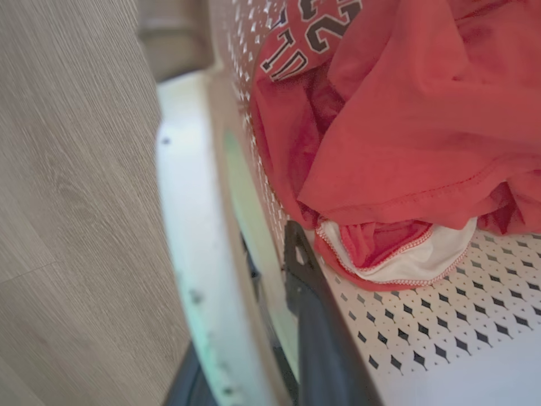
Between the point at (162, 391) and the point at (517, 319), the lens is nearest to the point at (517, 319).
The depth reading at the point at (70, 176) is 34.6 cm.
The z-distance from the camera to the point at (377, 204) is 14.5 cm.
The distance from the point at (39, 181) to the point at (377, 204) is 40.3 cm.
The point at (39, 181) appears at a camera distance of 34.7 cm.
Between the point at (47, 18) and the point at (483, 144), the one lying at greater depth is the point at (47, 18).
